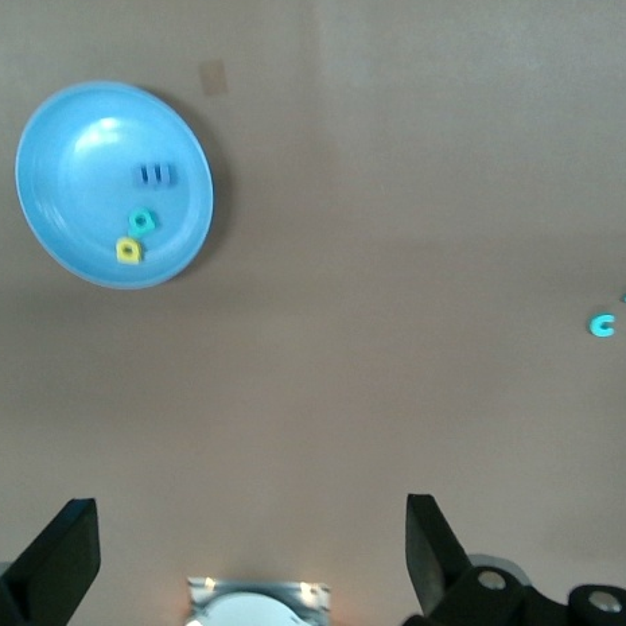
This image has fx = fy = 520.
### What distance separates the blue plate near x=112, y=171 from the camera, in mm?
That's 523 mm.

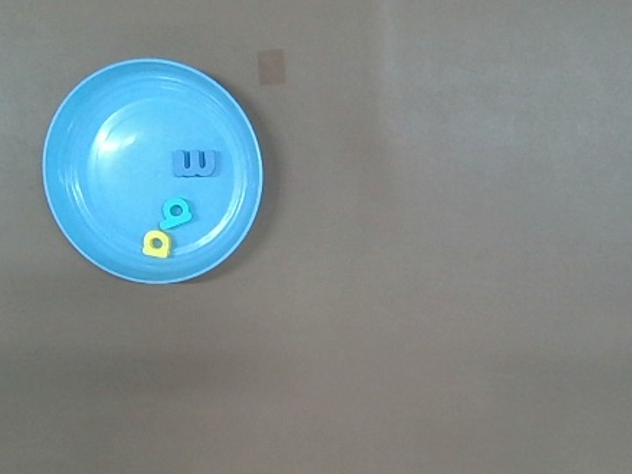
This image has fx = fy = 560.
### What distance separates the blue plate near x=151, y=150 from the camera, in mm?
That's 513 mm.

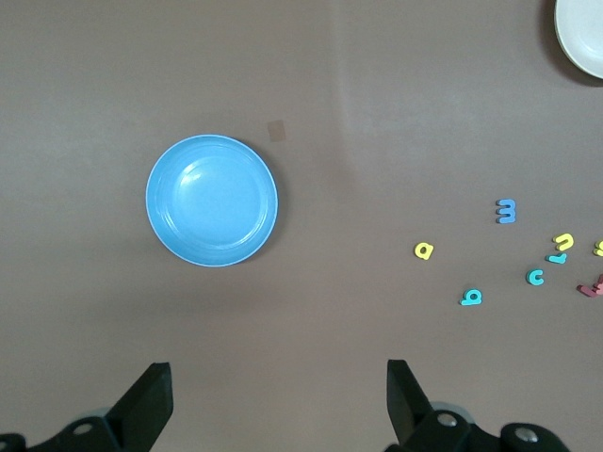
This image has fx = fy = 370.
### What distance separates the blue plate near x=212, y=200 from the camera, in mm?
That's 563 mm.

